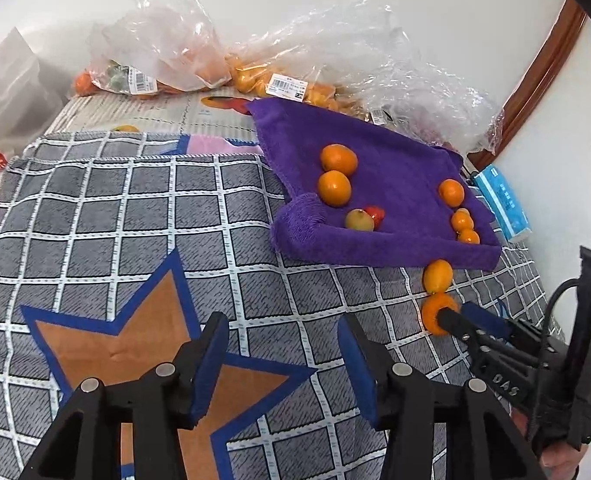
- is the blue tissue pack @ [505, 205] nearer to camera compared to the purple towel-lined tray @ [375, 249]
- no
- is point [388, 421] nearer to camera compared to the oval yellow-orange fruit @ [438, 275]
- yes
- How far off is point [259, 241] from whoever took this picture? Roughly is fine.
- 20 centimetres
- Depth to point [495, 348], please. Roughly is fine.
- 13 centimetres
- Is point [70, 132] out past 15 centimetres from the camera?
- yes
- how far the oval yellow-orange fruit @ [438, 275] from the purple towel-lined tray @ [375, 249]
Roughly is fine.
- 8 centimetres
